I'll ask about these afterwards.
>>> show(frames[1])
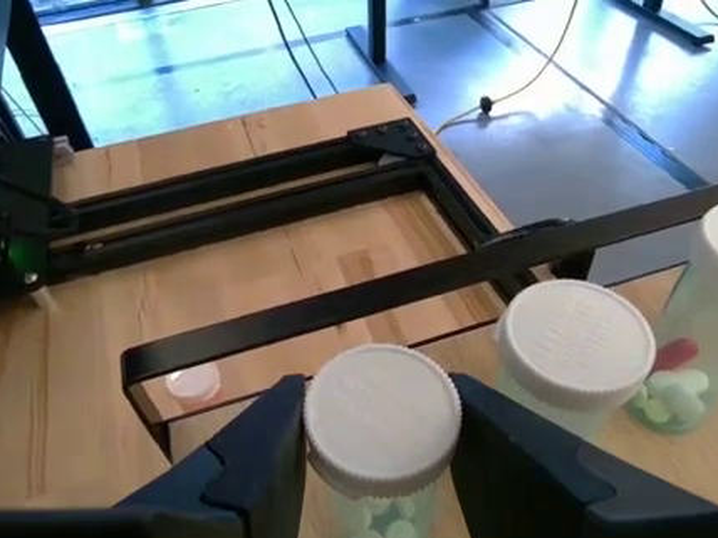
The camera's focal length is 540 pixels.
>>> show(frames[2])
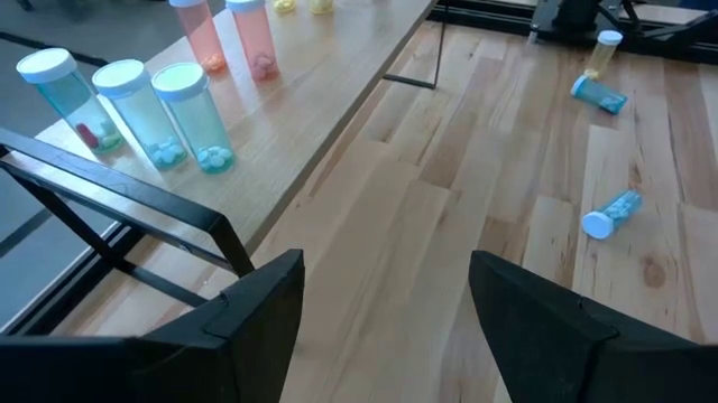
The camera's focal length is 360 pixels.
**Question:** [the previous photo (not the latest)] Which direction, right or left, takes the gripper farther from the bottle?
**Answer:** Left.

